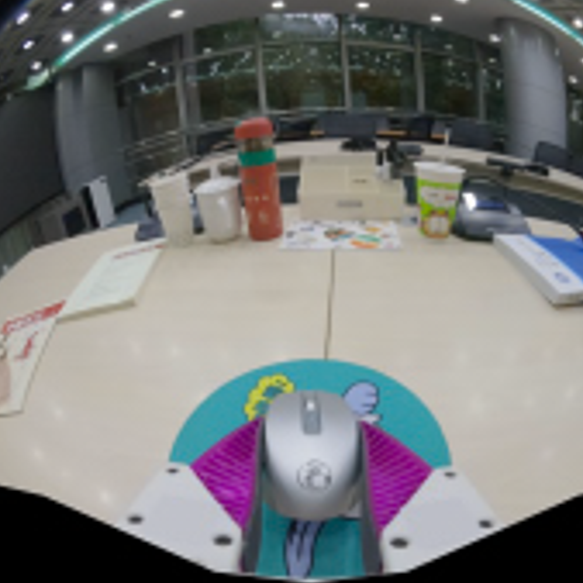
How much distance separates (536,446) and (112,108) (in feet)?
19.252

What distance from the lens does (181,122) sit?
424.9cm

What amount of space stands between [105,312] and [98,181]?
14.212 feet

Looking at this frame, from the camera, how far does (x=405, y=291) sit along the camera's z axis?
0.377m

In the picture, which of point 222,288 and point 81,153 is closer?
point 222,288

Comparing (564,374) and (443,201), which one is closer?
(564,374)

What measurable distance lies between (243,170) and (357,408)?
42.8 cm

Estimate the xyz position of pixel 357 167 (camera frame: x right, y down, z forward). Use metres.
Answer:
(0.143, -0.282, 0.629)

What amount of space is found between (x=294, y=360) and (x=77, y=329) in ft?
1.163

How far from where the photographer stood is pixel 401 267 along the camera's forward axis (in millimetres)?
431

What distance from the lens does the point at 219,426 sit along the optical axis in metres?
0.235

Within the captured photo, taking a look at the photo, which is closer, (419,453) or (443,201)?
(419,453)

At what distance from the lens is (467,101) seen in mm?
3914

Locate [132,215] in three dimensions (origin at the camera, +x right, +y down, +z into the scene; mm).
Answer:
(-2338, -1137, 3900)

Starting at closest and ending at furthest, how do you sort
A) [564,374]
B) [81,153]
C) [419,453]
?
1. [419,453]
2. [564,374]
3. [81,153]

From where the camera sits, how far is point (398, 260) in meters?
0.448

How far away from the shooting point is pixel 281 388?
0.869 ft

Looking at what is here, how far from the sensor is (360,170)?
2.046 ft

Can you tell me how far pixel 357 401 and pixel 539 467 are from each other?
0.181m

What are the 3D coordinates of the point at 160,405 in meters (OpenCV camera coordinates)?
(-0.130, 0.108, 0.260)

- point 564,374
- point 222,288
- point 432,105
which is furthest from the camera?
point 432,105

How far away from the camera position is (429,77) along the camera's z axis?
12.481 feet

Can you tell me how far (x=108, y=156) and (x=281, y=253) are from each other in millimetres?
5047
